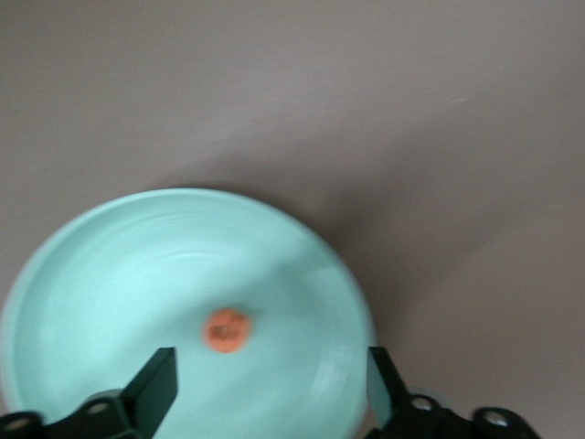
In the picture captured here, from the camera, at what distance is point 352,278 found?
0.218 metres

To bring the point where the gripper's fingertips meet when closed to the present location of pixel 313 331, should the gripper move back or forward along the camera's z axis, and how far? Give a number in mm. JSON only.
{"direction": "forward", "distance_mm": 45}

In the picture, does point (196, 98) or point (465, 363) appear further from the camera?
point (465, 363)

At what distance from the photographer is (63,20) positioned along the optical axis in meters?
0.183

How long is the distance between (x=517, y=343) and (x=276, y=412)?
0.166 m

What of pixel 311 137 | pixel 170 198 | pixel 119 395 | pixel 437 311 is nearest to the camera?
pixel 119 395

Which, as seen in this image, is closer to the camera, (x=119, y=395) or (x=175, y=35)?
(x=119, y=395)

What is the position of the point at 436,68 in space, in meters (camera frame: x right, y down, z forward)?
(0.081, -0.089, 0.202)

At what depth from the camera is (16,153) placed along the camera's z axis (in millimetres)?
192

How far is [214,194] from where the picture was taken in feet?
0.591

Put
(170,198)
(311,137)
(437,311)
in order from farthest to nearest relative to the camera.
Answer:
(437,311)
(311,137)
(170,198)

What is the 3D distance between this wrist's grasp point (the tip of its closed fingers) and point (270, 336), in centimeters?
4.8

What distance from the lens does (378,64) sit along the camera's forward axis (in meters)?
0.199

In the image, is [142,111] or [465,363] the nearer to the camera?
[142,111]

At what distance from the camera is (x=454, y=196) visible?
8.50 inches

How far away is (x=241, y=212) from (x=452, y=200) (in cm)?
12.8

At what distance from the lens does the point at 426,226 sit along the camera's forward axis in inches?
8.56

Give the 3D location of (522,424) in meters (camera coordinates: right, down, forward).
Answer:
(0.062, 0.055, 0.096)

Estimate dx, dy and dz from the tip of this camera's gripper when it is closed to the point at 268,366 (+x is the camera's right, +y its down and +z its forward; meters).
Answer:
(-0.006, 0.025, 0.051)

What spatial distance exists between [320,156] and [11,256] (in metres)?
0.186

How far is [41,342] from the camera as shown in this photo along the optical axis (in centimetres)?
19.8

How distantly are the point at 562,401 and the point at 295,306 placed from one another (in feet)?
0.675

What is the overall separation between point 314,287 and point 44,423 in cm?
13.2

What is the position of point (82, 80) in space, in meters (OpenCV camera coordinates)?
(-0.114, -0.077, 0.189)

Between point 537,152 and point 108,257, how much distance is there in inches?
10.29

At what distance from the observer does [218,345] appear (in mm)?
206

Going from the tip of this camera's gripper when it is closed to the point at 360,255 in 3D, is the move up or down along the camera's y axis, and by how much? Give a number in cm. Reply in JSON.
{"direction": "up", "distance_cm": 4.3}
